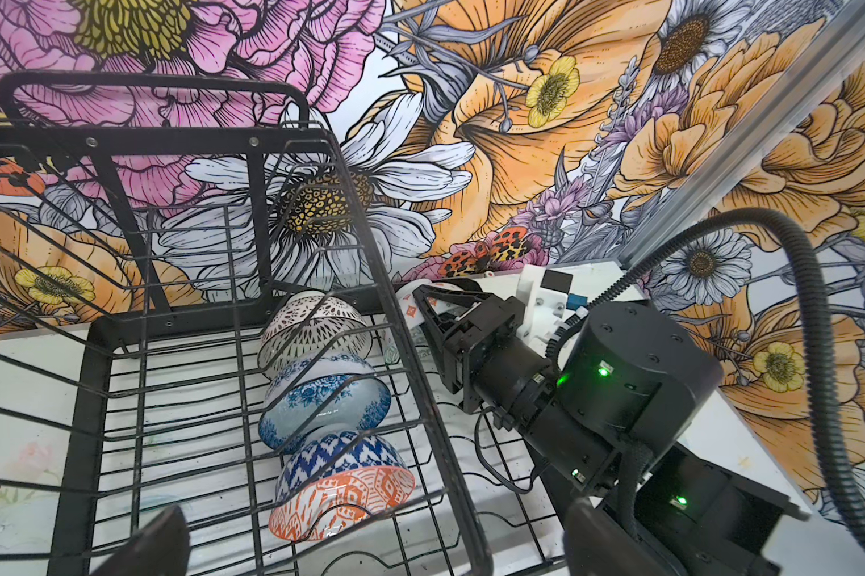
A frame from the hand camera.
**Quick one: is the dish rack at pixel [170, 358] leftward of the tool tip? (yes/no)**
yes

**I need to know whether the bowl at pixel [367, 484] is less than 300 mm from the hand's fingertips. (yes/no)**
yes

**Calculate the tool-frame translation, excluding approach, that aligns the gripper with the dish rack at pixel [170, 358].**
220 mm left / 141 mm down

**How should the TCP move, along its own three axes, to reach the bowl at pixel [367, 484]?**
5 mm left / 136 mm down / 130 mm forward

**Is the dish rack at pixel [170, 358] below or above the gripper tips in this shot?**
above

